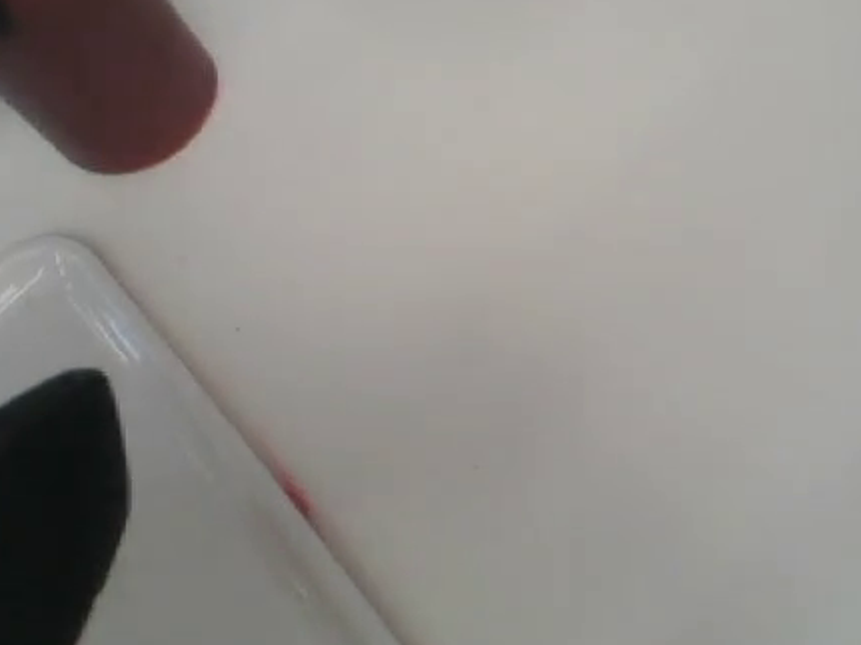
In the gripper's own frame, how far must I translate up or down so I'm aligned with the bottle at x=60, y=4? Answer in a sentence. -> The gripper should go 2.5 centimeters up.
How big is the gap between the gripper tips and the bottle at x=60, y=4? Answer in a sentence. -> That's about 26.3 centimeters.
